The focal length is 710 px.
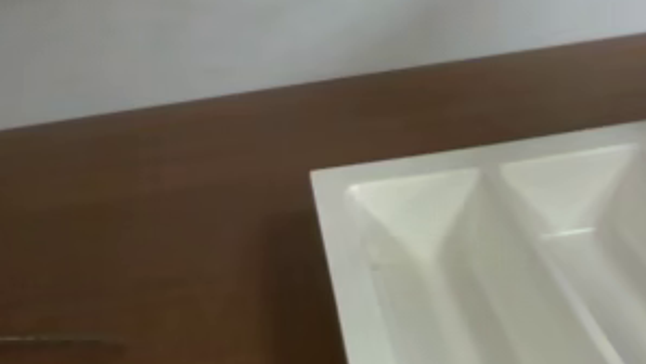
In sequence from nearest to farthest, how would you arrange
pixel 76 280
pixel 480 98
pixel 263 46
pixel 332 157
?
pixel 76 280 < pixel 332 157 < pixel 480 98 < pixel 263 46

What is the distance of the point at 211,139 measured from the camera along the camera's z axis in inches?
21.47

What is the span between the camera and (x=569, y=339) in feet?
0.936

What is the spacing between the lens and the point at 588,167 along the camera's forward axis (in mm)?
382

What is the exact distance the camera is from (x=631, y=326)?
33.9 cm

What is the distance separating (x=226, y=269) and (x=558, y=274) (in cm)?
18.3

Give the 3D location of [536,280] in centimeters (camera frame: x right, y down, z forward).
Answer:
(9.3, 4.3, 31.9)

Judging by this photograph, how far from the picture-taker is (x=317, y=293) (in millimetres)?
377

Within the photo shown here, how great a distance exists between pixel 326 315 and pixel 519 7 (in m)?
0.362

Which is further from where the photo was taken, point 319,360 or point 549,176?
point 549,176

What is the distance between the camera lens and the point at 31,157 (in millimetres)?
552

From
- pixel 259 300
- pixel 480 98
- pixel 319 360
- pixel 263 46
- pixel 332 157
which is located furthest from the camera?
pixel 263 46

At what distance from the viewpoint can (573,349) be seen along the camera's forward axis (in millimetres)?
283

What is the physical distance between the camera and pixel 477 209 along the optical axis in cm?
37.7

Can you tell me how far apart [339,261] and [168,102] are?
1.106 ft

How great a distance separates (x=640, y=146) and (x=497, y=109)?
166mm

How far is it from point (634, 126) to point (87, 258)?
0.322 meters

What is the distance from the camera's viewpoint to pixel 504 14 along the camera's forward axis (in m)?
0.606

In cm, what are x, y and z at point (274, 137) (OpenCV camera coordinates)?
(-3.8, -3.4, 53.4)

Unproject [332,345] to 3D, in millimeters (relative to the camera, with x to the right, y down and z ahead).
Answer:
(4, 79, 344)

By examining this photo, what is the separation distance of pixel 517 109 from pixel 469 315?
0.226 m

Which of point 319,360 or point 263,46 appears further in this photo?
point 263,46

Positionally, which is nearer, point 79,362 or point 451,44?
point 79,362
